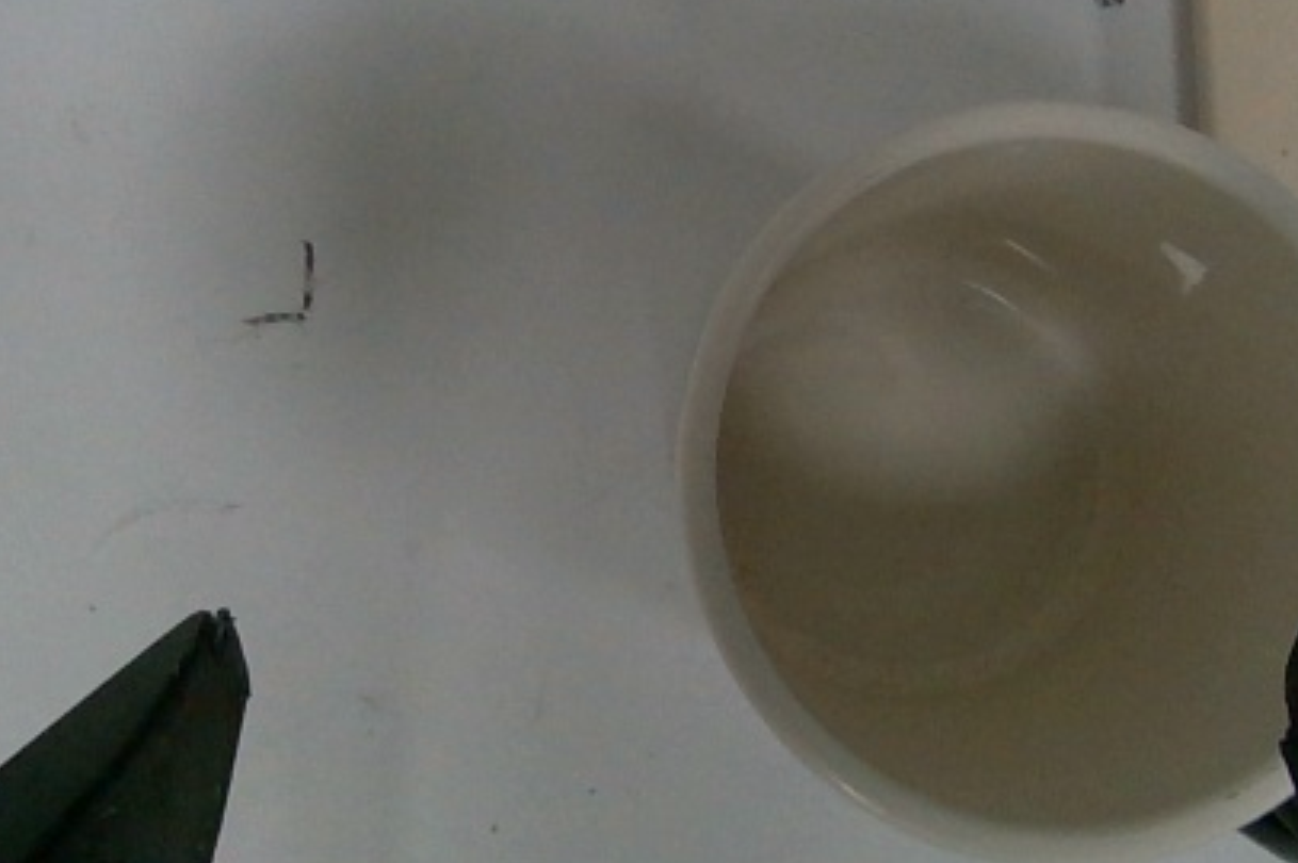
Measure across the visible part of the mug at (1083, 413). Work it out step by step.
Physical span ≈ 9.3 cm
Edge pixels: (846, 789), (1241, 165)
Span in pixels = √((1241 − 846)² + (789 − 165)²) = 739 px
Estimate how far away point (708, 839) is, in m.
0.230
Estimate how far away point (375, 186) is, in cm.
24.0
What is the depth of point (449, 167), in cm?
24.1
